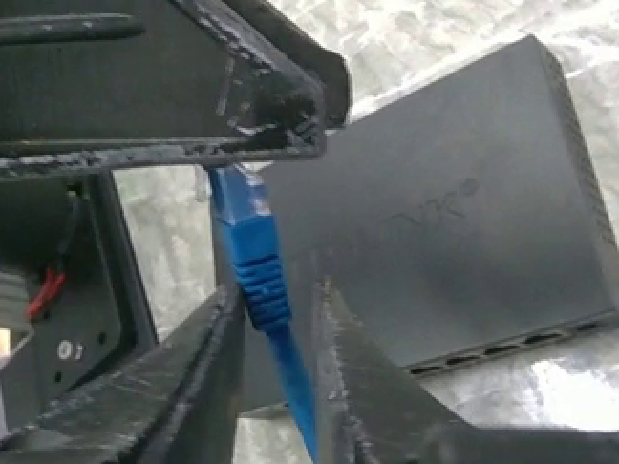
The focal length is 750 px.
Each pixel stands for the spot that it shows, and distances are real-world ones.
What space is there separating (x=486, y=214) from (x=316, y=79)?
14.3 cm

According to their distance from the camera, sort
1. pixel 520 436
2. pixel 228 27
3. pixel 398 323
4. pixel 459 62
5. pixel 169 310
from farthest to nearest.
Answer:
pixel 169 310 > pixel 459 62 > pixel 398 323 > pixel 228 27 > pixel 520 436

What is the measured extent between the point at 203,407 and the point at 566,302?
15.2 centimetres

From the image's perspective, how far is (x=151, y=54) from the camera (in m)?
0.123

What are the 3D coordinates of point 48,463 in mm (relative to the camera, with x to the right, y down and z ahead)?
(-22, 19, 63)

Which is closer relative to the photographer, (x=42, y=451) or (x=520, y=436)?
(x=520, y=436)

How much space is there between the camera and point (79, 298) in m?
0.409

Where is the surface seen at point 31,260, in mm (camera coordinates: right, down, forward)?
(-154, 16, 415)

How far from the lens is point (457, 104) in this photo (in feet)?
0.880

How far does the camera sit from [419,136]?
0.276 metres

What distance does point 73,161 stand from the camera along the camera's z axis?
0.416 feet

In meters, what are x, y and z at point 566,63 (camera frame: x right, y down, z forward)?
(0.094, -0.061, 0.273)

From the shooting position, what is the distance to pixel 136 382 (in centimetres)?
9.5

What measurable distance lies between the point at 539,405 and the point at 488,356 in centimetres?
2.3

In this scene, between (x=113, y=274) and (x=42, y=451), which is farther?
(x=113, y=274)

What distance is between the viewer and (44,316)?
42.7 cm

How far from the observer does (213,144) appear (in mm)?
126

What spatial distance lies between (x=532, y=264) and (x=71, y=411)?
18.1 centimetres

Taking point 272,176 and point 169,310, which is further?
point 169,310

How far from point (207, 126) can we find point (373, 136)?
169 millimetres

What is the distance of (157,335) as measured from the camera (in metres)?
0.382

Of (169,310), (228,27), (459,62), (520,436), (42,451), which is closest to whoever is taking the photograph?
(520,436)
